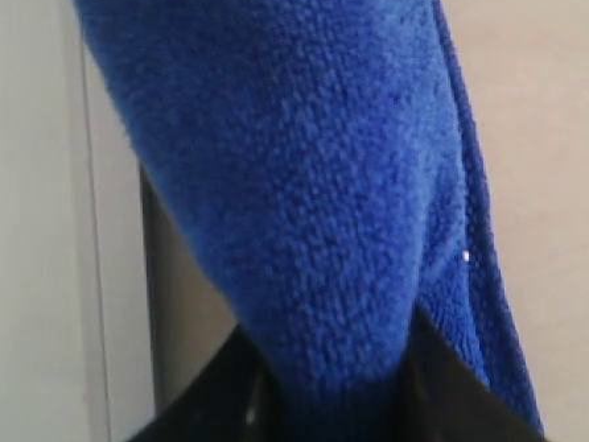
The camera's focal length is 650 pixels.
For this image, determine the depth of the surface at (386, 368).
Answer: around 8.8 centimeters
From this vantage point, how far off is the surface at (50, 292)?
Answer: around 14.6 centimeters
Report the depth value at the surface at (396, 322).
Answer: around 9.3 centimeters
The surface at (386, 368) is how far from the surface at (573, 112)?
Answer: around 9.6 centimeters
Looking at this photo, what's the depth of the surface at (225, 329)?
Answer: around 15.0 centimeters
